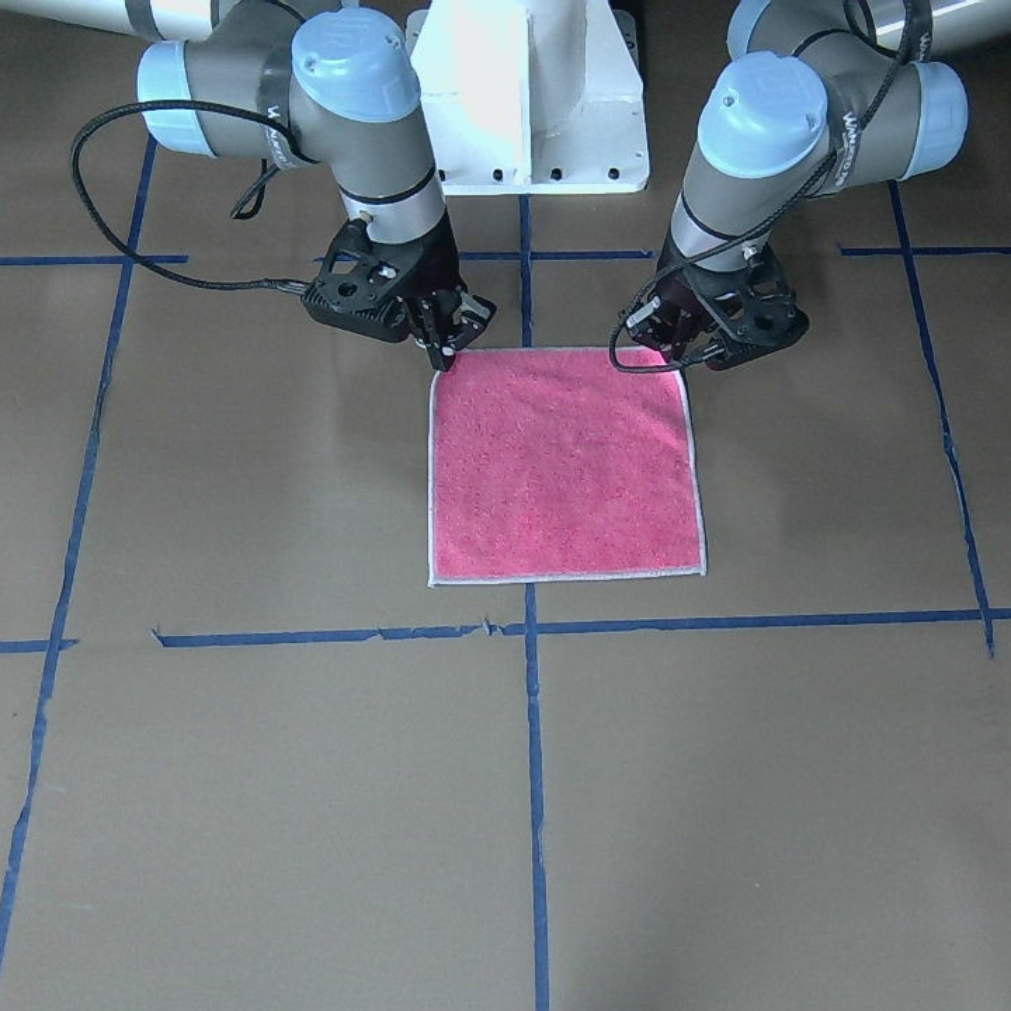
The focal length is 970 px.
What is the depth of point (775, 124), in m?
0.61
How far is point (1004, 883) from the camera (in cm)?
75.9
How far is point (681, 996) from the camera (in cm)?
72.3
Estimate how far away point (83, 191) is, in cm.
101.4
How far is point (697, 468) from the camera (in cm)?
90.3
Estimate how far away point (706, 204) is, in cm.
68.8
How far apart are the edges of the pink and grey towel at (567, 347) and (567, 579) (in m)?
0.24
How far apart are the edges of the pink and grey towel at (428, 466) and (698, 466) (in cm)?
24.8
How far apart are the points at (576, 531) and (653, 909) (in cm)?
32.2
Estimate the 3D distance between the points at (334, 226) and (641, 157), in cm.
33.0
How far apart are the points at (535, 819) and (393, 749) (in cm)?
12.8
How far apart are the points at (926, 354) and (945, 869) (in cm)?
48.7
